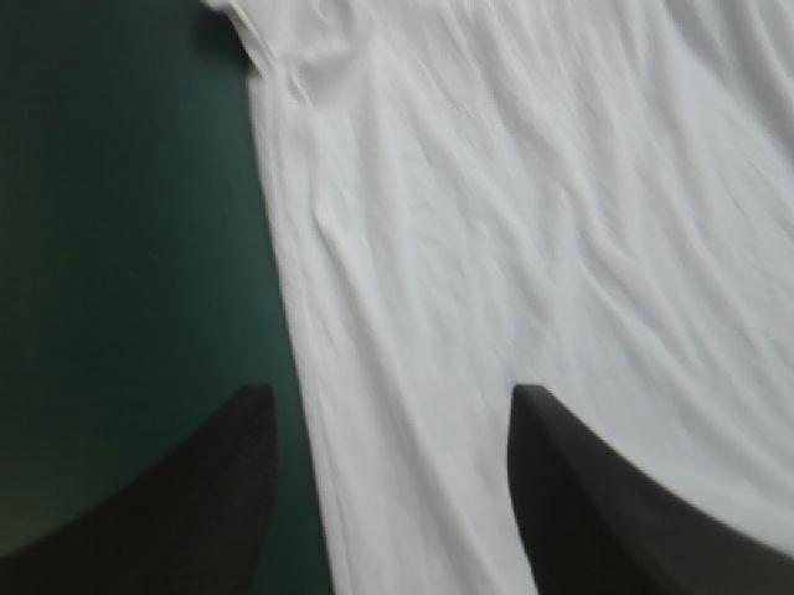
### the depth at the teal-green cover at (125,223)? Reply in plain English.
Depth: 30.0cm.

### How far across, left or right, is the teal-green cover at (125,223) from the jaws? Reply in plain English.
For the teal-green cover at (125,223): 12.9cm left.

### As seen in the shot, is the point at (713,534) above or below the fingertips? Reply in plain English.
In the shot, the point at (713,534) is below the fingertips.

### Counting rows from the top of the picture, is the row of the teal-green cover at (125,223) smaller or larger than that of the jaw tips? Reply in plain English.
The row number is smaller for the teal-green cover at (125,223).

